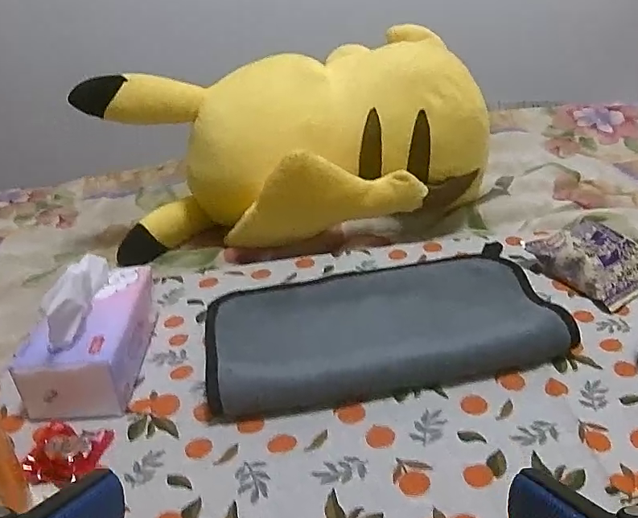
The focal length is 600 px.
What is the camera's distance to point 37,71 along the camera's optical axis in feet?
5.253

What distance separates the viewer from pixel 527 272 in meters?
0.593

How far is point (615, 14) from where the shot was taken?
1.698m

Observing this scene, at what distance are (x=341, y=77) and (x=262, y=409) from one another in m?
0.459

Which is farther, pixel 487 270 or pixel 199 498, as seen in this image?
pixel 487 270

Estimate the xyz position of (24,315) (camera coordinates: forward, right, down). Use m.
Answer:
(0.642, -0.345, 0.059)

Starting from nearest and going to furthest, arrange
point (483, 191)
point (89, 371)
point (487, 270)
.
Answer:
point (89, 371) < point (487, 270) < point (483, 191)

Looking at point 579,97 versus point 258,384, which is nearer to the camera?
point 258,384

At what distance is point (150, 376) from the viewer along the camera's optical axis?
0.493 meters

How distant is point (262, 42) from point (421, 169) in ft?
3.697

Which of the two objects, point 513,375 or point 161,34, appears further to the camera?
point 161,34

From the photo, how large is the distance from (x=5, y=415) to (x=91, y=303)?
0.409 feet

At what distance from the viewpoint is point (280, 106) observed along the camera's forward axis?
68.9 cm

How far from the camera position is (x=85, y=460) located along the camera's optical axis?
0.397m

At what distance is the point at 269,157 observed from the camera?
67.8 cm

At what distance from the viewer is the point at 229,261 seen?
0.713 m

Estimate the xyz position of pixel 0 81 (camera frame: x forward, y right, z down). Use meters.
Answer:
(1.592, -0.962, -0.569)

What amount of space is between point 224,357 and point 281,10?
1.397 meters

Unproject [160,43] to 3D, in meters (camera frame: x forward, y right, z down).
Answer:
(1.626, -0.454, -0.635)

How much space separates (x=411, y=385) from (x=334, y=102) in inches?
15.48

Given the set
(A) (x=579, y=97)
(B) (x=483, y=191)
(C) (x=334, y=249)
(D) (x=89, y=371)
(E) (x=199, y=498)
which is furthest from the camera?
(A) (x=579, y=97)

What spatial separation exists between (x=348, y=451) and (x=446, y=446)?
68 mm

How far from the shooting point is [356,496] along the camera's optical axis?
0.359 metres
